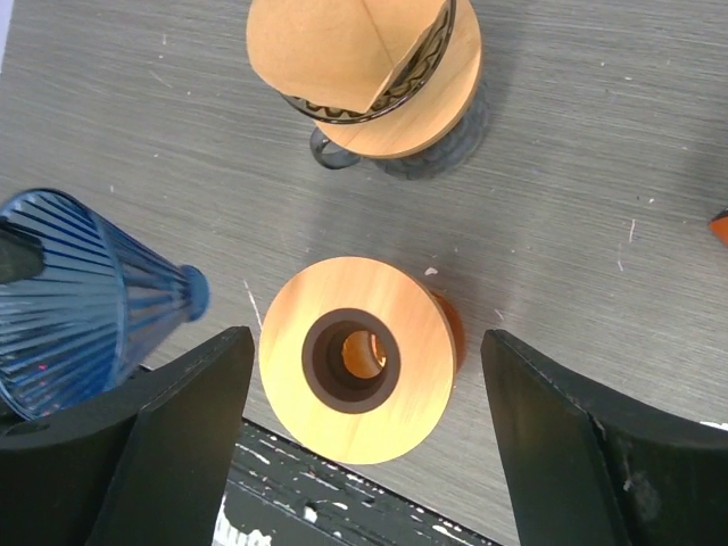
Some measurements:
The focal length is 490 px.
I'd like to know which is nearer the camera: the spot at pixel (701,246) or the stand at pixel (404,324).
=> the stand at pixel (404,324)
